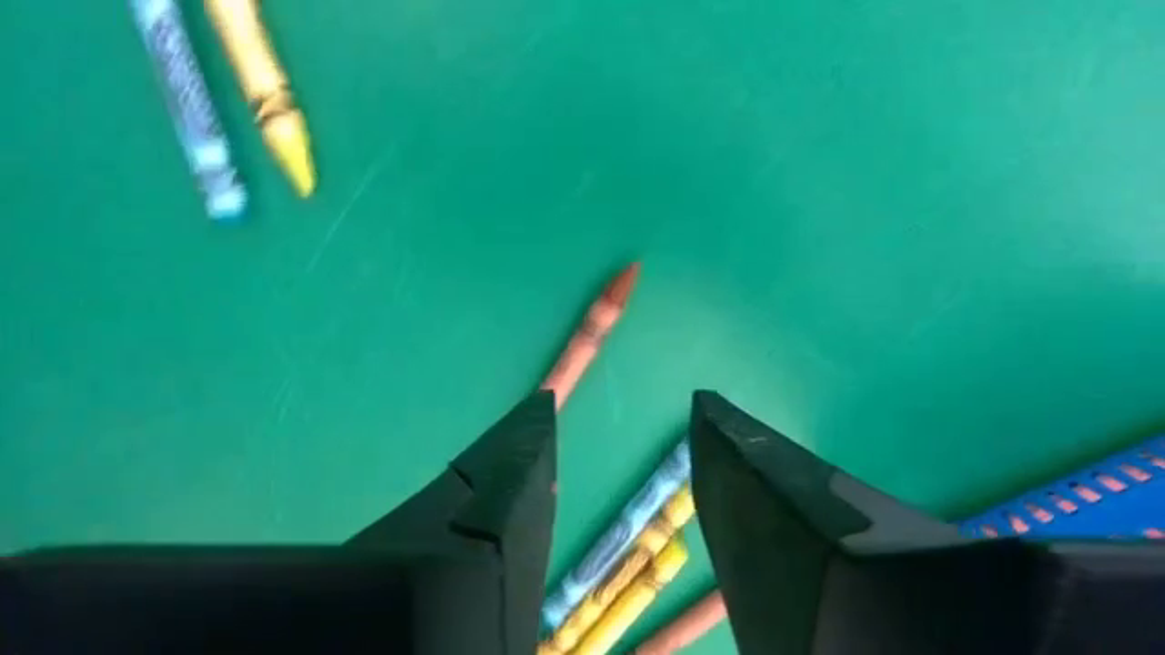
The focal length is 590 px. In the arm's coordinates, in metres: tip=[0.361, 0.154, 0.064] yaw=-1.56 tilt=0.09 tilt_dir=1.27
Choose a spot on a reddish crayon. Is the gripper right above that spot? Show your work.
Reddish crayon: pixel (587, 341)
Going straight down, the gripper lands at: (634, 315)
Offset right in the image ≈ -0.013 m
Offset up in the image ≈ -0.006 m
Image right, in the arm's axes = (cos(yaw), sin(yaw)) = (cos(-1.56), sin(-1.56)) = (0.011, -1.000)
Image up, in the arm's axes = (-sin(yaw), cos(yaw)) = (1.000, 0.011)
Move = offset right × image right + offset up × image up = -0.013 × (0.011, -1.000) + (-0.006) × (1.000, 0.011) = (-0.006, 0.013) m
Goal = tip + move = (0.361, 0.154) + (-0.006, 0.013) = (0.355, 0.167) m
Length of the move = √((-0.006)² + 0.013²) = 0.014 m
Lined up (within 0.02 m)? 0.014 < 0.02, so yes
